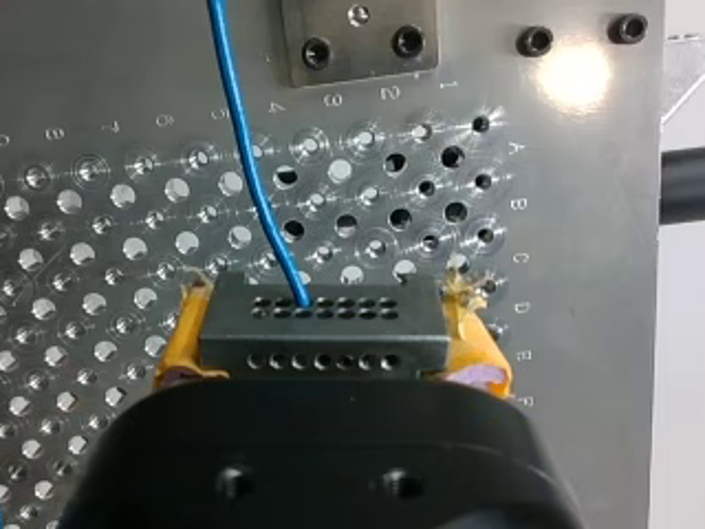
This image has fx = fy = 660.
farther from lens, the spot at pixel column 668, row 203 or the bolted metal plate located at column 358, row 38: spot at pixel column 668, row 203
farther from lens, the spot at pixel column 76, row 201 or the dark connector located at column 320, row 325: spot at pixel column 76, row 201
farther from lens, the spot at pixel column 642, row 375 or the spot at pixel column 267, row 84: spot at pixel column 642, row 375
